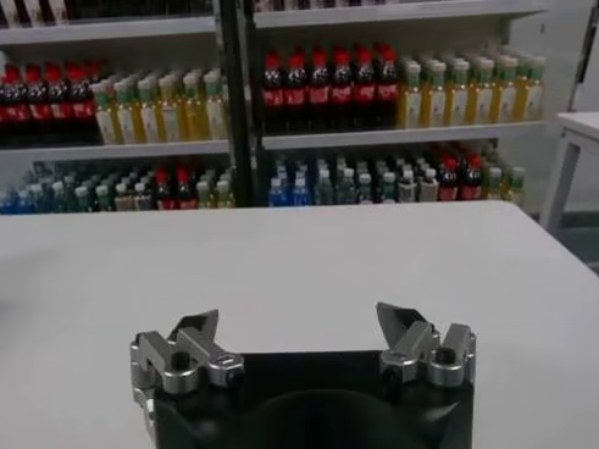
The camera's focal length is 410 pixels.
(1) So how far away from us is the spot at x=329, y=267 in this picture? In meters, please.
Solution: 0.48 m.
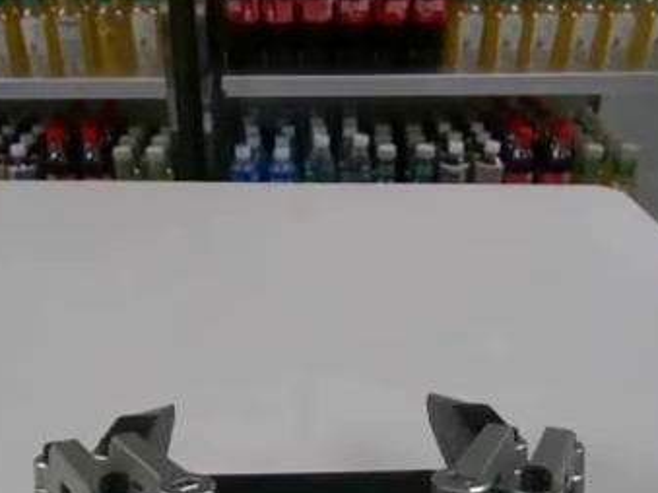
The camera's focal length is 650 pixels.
(2) So how far away from us is the spot at x=373, y=140 in this picture? In meters, please.
Solution: 1.47 m.
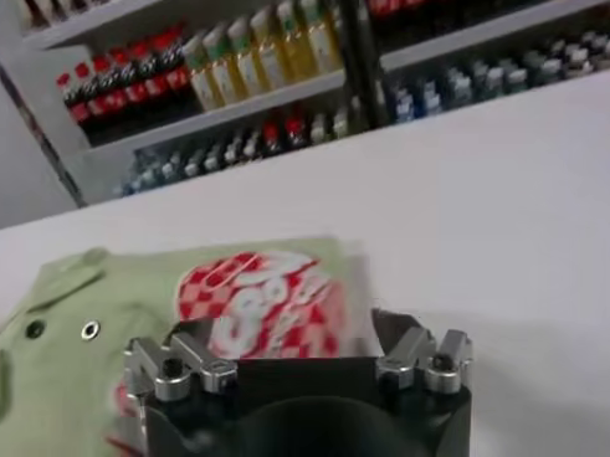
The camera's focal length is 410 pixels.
(3) So how far away from us is the spot at x=524, y=196 in this picture? In meters, please.
Solution: 0.31 m.
